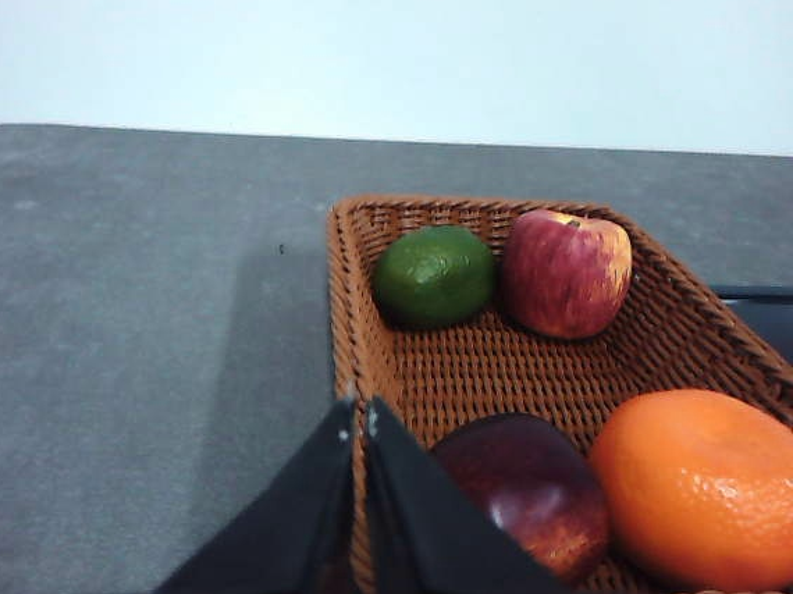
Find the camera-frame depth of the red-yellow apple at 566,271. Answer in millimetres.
336 mm
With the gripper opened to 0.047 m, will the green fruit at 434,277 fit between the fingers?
No
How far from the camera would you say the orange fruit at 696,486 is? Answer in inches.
8.2 in
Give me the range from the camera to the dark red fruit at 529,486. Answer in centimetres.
19.9 cm
